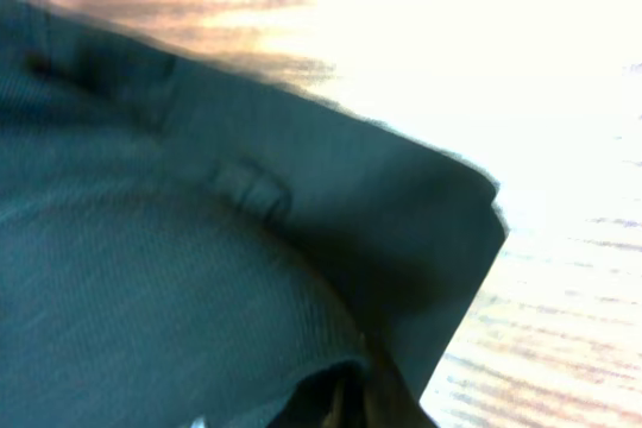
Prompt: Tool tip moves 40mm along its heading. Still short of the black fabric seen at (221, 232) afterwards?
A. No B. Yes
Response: B

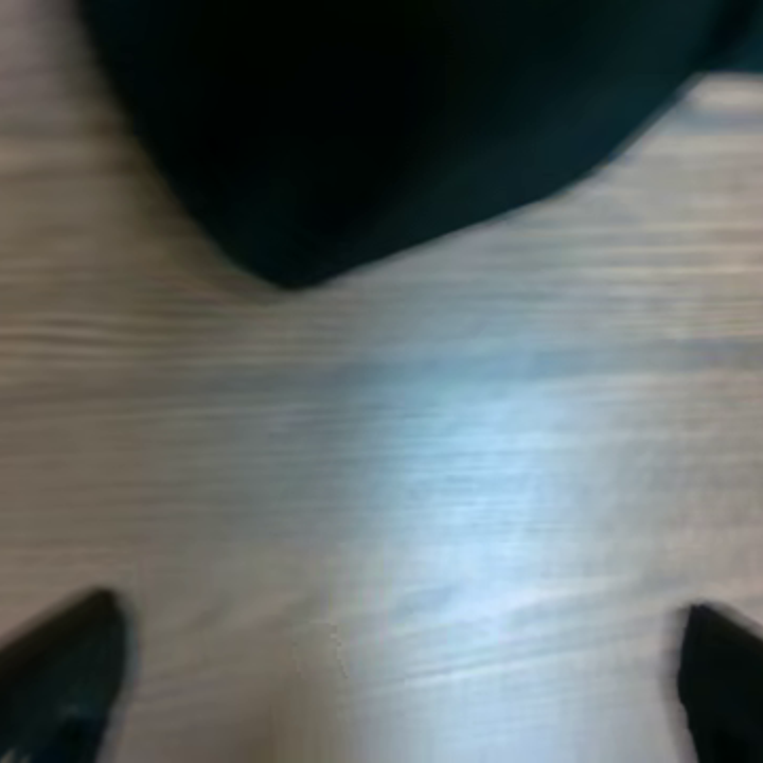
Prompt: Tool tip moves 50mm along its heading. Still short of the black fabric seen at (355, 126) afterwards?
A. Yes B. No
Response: A

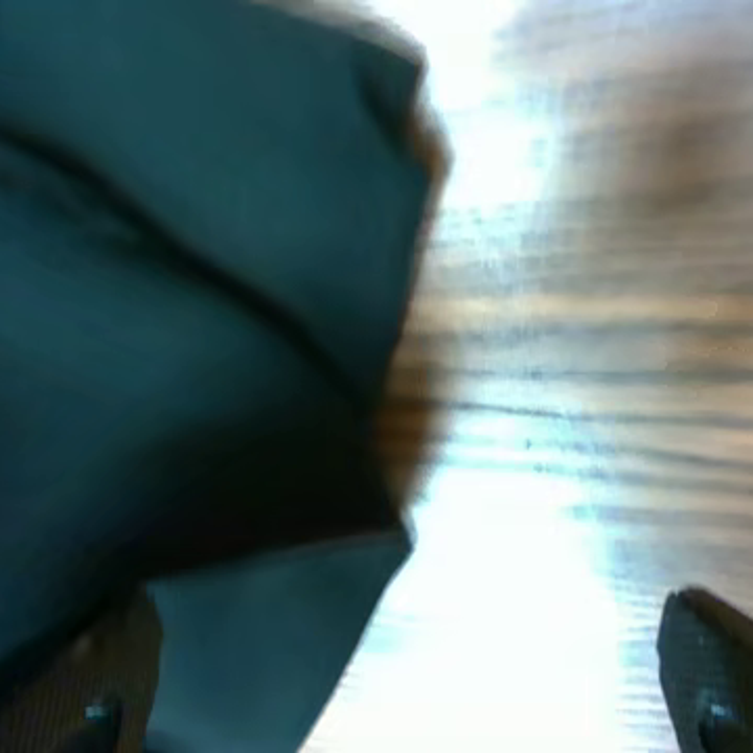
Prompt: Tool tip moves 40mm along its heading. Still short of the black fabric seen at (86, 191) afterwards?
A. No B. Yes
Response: B

